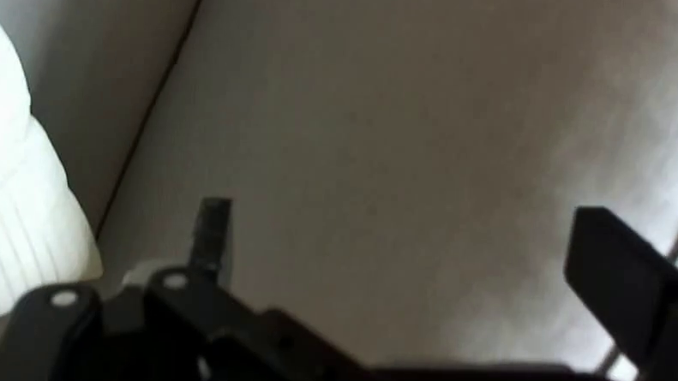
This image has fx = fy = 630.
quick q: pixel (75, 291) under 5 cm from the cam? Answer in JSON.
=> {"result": false}
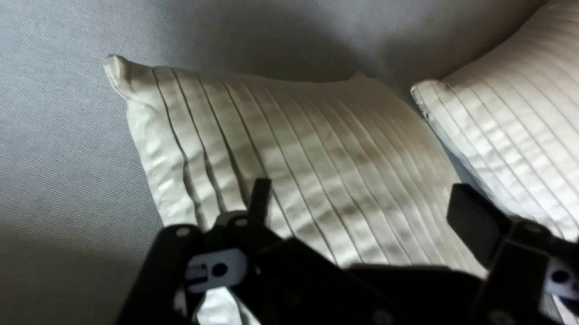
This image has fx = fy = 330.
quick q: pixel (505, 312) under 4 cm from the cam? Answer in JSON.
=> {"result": false}
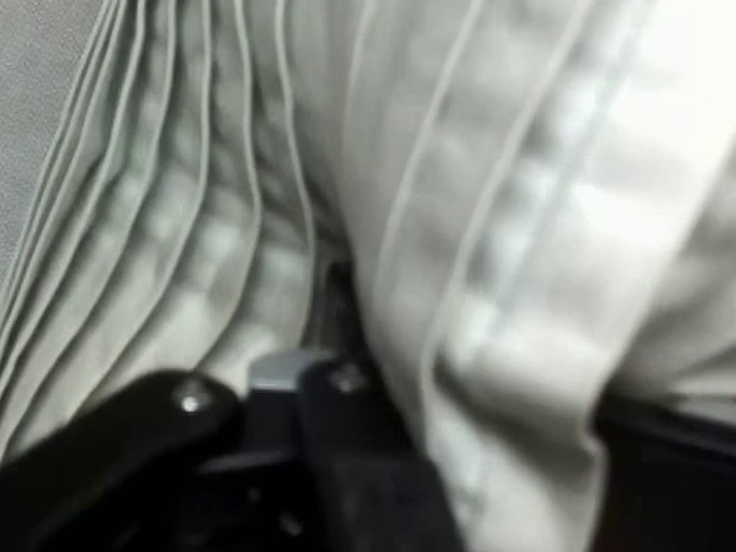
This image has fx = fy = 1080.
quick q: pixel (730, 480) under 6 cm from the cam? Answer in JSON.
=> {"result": false}
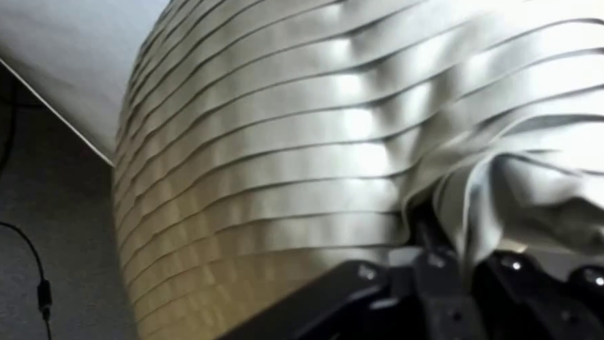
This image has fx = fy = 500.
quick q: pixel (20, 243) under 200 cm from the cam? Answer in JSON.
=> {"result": true}
